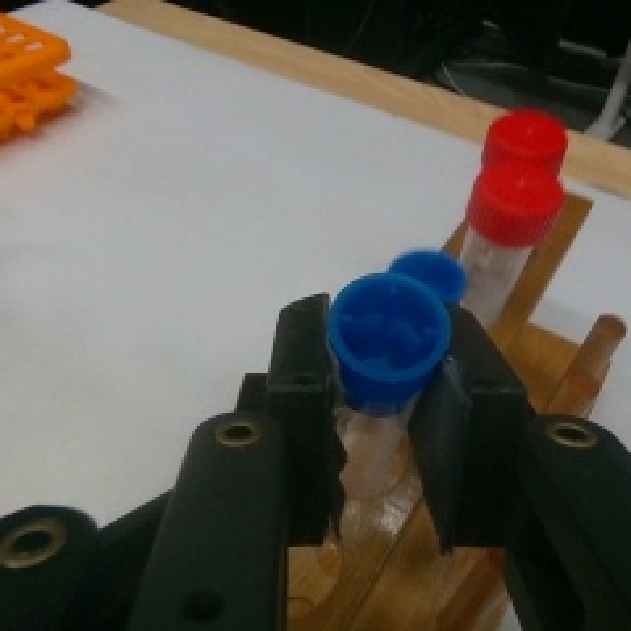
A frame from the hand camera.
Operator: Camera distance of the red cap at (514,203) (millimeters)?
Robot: 129mm
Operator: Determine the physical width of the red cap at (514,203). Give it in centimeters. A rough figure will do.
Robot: 2cm
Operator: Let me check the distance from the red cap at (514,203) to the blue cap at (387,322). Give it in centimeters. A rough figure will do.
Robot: 6cm
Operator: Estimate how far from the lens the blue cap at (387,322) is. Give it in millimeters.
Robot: 92mm
